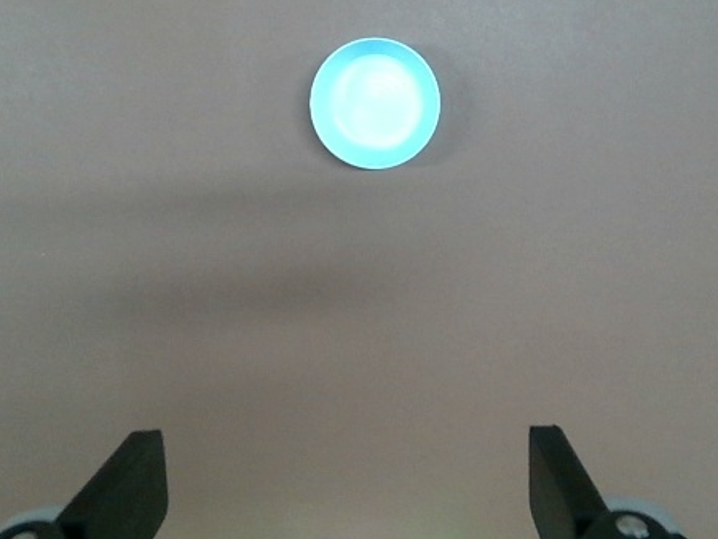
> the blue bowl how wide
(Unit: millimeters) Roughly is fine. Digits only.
126
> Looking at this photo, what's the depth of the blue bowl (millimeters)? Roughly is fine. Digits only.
604
